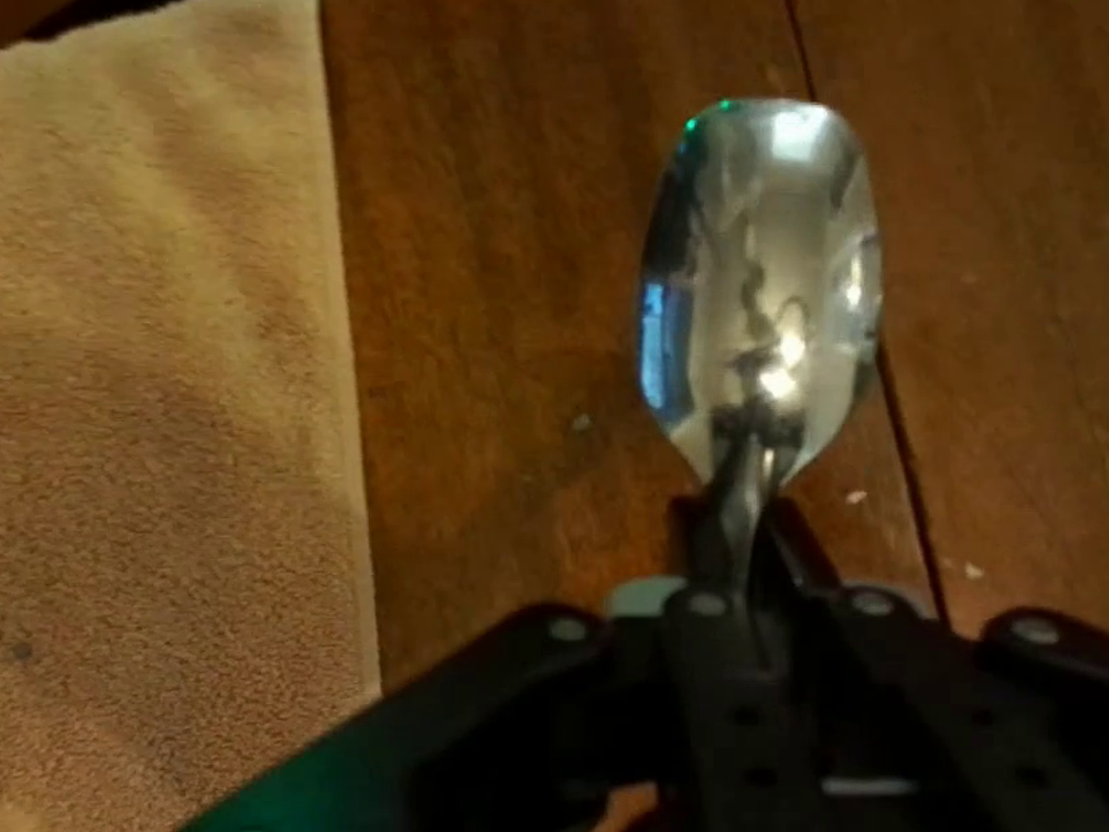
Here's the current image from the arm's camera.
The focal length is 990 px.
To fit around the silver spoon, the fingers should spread 3.7 cm.
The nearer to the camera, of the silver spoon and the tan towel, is the silver spoon.
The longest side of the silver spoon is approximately 6.6 cm.
